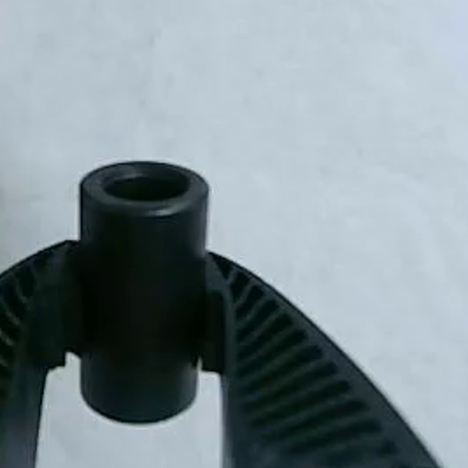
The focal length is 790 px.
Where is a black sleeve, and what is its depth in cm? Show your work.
Pixel: (144, 281)
Edges: (148, 162), (148, 423)
Span in the image = 423 − 162 = 261 px
Physical span ≈ 4.2 cm
Distance from the camera = focal length × physical span / span in the image = 790 × 4.2 / 261 = 12.7 cm
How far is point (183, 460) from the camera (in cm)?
18.5
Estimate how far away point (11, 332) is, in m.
0.104
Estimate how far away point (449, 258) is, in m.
0.205
